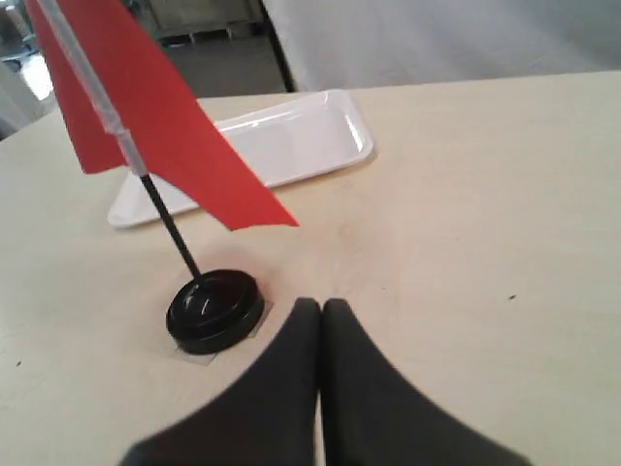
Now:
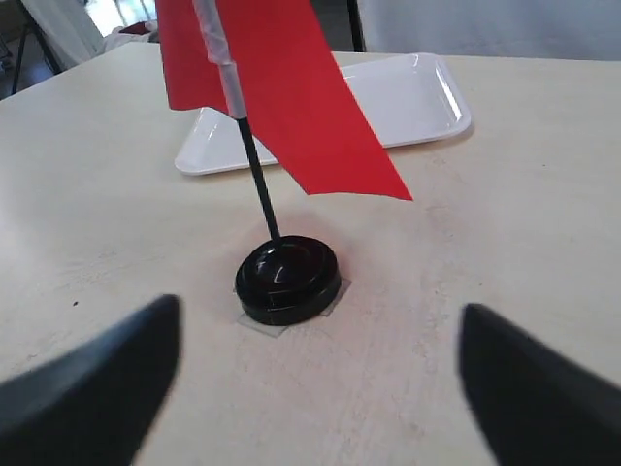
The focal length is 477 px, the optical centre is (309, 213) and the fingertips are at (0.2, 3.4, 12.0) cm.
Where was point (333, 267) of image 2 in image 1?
[253, 293]
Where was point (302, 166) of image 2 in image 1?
[217, 208]
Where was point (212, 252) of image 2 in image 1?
[146, 297]
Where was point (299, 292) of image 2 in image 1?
[224, 319]
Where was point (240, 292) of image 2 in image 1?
[171, 329]
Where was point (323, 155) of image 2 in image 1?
[228, 195]
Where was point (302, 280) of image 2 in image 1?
[225, 308]
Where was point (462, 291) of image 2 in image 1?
[368, 296]
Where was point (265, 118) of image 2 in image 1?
[174, 171]
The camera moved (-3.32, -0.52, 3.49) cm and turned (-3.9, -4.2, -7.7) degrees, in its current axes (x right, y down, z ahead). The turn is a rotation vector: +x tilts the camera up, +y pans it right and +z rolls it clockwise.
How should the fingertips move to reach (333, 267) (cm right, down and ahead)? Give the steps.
Same point in image 1: (253, 293)
Lens distortion: small
With the camera's turn undone = (253, 293) rotated by (3.9, 4.2, 7.7) degrees = (281, 254)
Parallax in x = 281 - 333 = -52 px
Pixels from centre = 281 - 309 = -28 px
Depth = (focal length * move right - pixels from centre * move ahead) / parallax = (477 * (-3.32) - (-28) * 3.49) / (-52) = (-1583.64 - (-97.72)) / (-52) = -1485.92 / (-52) = 28.6 cm
Right of the camera = (x - centre x) * depth / focal length = (333 - 309) * 28.6 / 477 = 1.4 cm
Down from the camera = (y - centre y) * depth / focal length = (267 - 213) * 28.6 / 477 = 3.2 cm
Offset = (right, down, depth) - fingertips = (1.4, 3.2, 28.6) - (0.2, 3.4, 12.0) = (1.2, -0.2, 16.6) cm
Between the fingers? no
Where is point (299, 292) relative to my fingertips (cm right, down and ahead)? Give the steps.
Same point in image 1: (224, 319)
Lens distortion: small
With the camera's turn undone = (224, 319) rotated by (3.9, 4.2, 7.7) degrees = (249, 275)
Parallax in x = 249 - 299 = -50 px
Pixels from centre = 249 - 309 = -60 px
Depth = (focal length * move right - pixels from centre * move ahead) / parallax = (477 * (-3.32) - (-60) * 3.49) / (-50) = (-1583.64 - (-209.4)) / (-50) = -1374.24 / (-50) = 27.5 cm
Right of the camera = (x - centre x) * depth / focal length = (299 - 309) * 27.5 / 477 = -0.6 cm
Down from the camera = (y - centre y) * depth / focal length = (292 - 213) * 27.5 / 477 = 4.6 cm
Offset = (right, down, depth) - fingertips = (-0.6, 4.6, 27.5) - (0.2, 3.4, 12.0) = (-0.8, 1.2, 15.5) cm
Between the fingers? no
